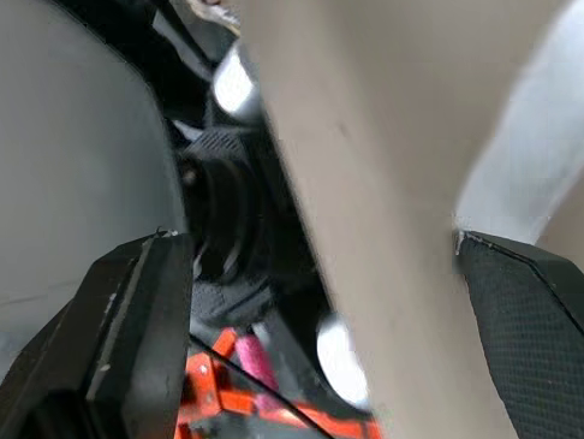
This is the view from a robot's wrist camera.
### So is the spot at (528, 227) further from the camera than 9.6 in, would you say? Answer yes or no.
No

### Would you say the spot at (210, 164) is behind the spot at (516, 369), depth-wise, from the camera's view? Answer yes or no.
Yes

### How far away does the spot at (357, 122) sit from the point where this was shot?
6.0 in

### Where along the depth axis is the spot at (232, 253), counting from the camera?
12.7 in

### What depth does the camera see the spot at (344, 167) at?
6.0 in

### Need depth of the spot at (468, 295) from the camera.
4.4 in

### Find the distance between the spot at (357, 122) and the spot at (516, 369).
3.6 in

